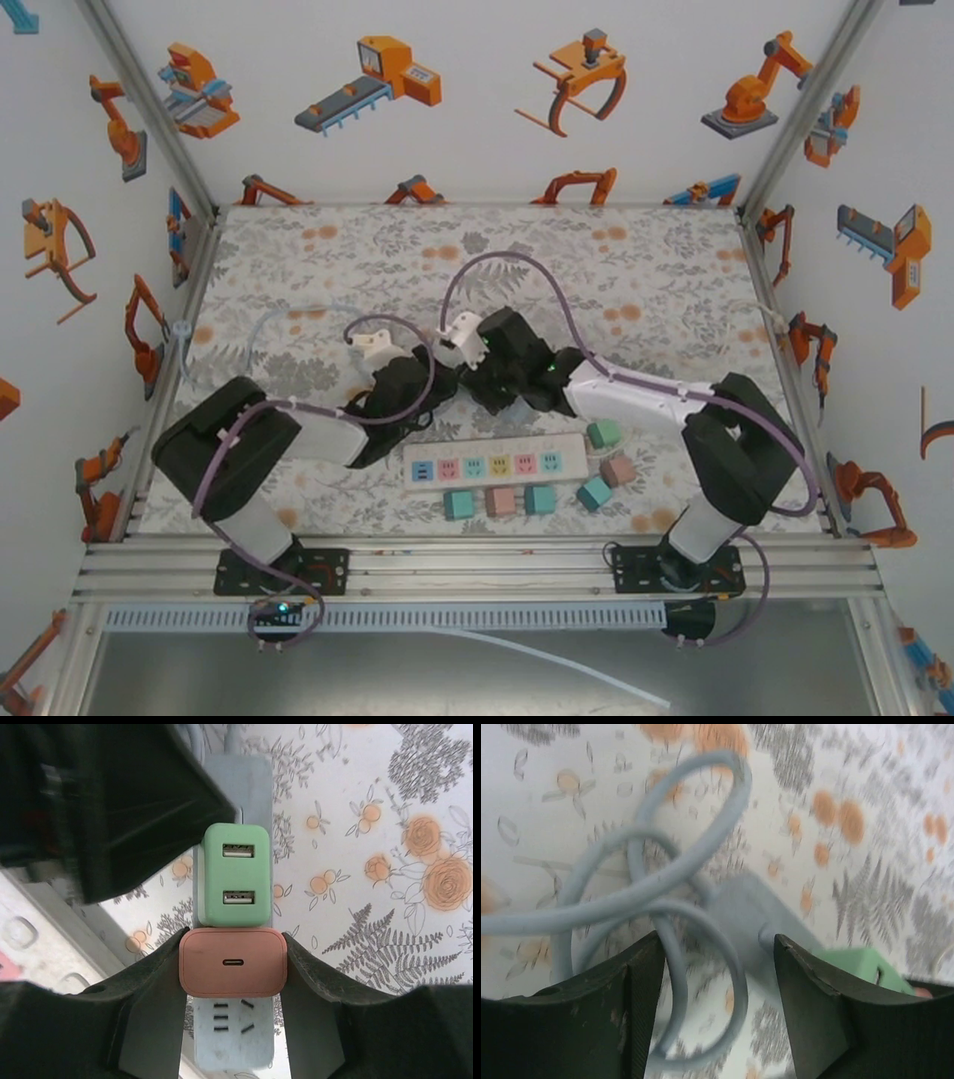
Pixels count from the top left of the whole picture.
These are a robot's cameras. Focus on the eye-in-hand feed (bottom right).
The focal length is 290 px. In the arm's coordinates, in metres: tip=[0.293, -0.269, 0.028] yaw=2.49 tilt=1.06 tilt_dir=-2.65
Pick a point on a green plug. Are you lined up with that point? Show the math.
Green plug: at (858, 964)
Where the gripper would land, going straight down: (717, 938)
Offset right in the picture ≈ 0.030 m
Offset up in the picture ≈ -0.008 m
Picture right, in the arm's axes = (cos(yaw), sin(yaw)) = (cos(2.49), sin(2.49)) = (-0.795, 0.606)
Picture up, in the arm's axes = (-sin(yaw), cos(yaw)) = (-0.606, -0.795)
Move = offset right × picture right + offset up × picture up = 0.030 × (-0.795, 0.606) + (-0.008) × (-0.606, -0.795) = (-0.019, 0.025) m
New position = tip + move = (0.293, -0.269) + (-0.019, 0.025) = (0.274, -0.244) m
Length of the move = √((-0.019)² + 0.025²) = 0.031 m
Lined up (within 0.02 m)? 0.031 ≥ 0.02, so no
